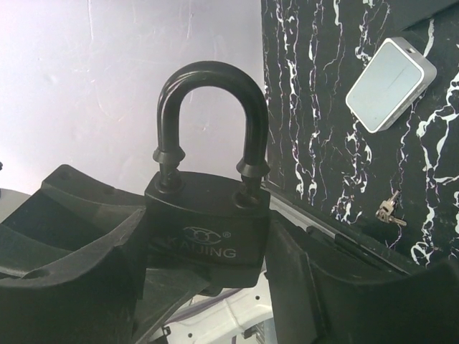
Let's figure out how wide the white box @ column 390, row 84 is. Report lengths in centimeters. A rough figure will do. ~7 cm
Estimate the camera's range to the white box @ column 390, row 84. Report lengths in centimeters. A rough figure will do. ~38 cm
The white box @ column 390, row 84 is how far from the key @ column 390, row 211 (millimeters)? ~178 mm
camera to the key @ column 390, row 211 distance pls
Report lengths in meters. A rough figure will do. ~0.44 m
